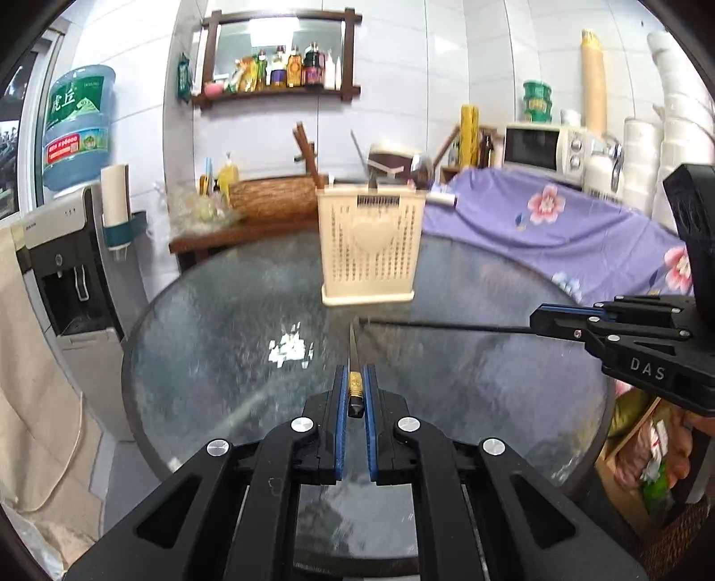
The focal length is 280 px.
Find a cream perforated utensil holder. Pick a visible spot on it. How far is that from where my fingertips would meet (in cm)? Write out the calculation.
Where the fingertips would meet: at (356, 373), depth: about 13.1 cm
Cream perforated utensil holder: at (371, 230), depth: about 33.8 cm
Forward = object depth - fingertip depth = 33.8 - 13.1 = 20.7 cm
Right of the fingertips: about 1.8 cm
Down from the fingertips: about -12.4 cm
Distance = sqrt(forward^2 + right^2 + down^2) = sqrt(20.7^2 + 1.8^2 + (-12.4)^2) = 24.2 cm
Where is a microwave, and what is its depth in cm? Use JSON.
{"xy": [554, 152], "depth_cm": 75.5}
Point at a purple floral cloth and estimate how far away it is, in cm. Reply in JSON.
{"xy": [557, 237], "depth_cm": 71.5}
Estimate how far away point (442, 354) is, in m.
0.29
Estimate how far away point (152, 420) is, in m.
0.19
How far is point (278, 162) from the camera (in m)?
1.12
